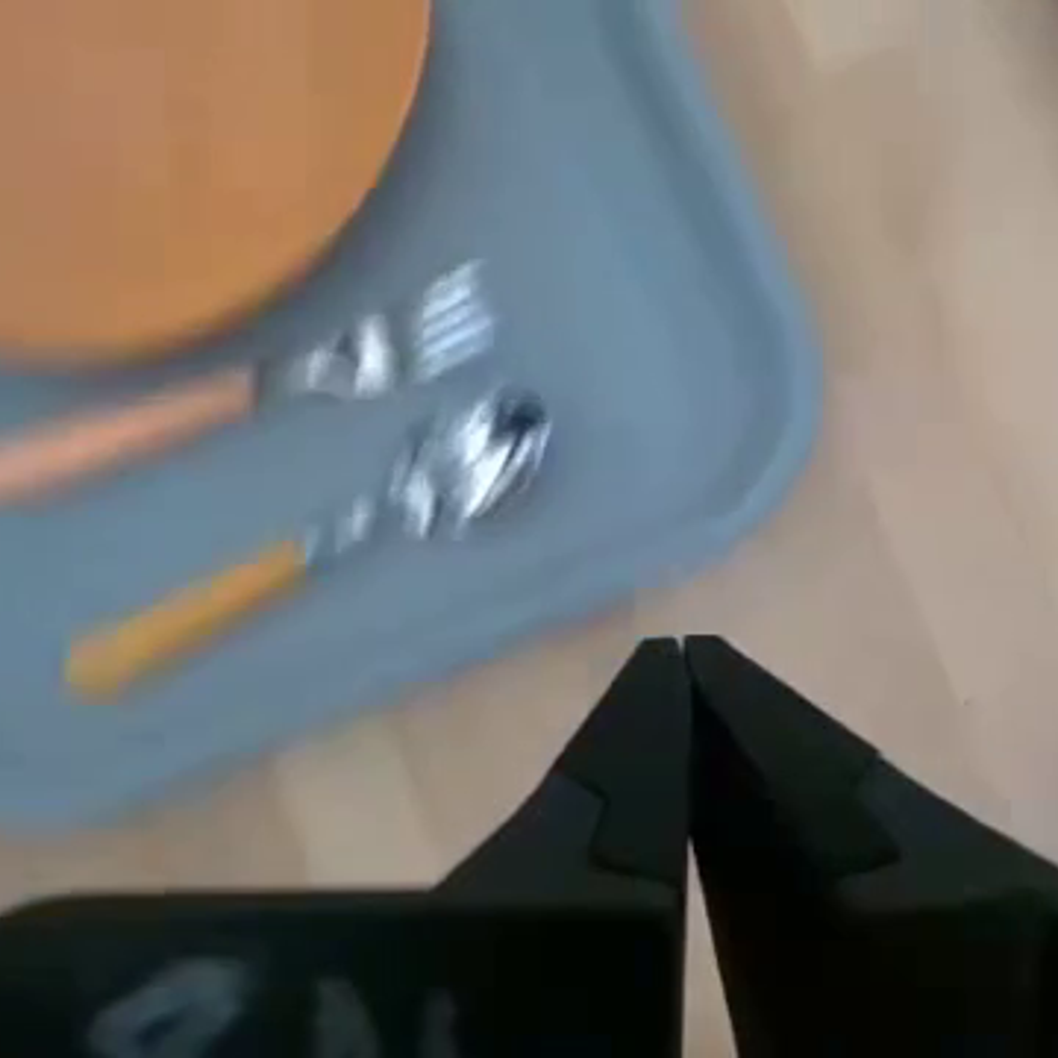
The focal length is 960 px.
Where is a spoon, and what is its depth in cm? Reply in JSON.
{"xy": [465, 465], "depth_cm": 33.9}
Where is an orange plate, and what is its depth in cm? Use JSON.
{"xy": [63, 171], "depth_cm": 35.1}
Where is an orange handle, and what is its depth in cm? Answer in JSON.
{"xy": [30, 465], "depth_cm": 34.7}
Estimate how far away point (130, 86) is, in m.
0.35
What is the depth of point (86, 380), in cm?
35.1
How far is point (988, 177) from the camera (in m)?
0.35
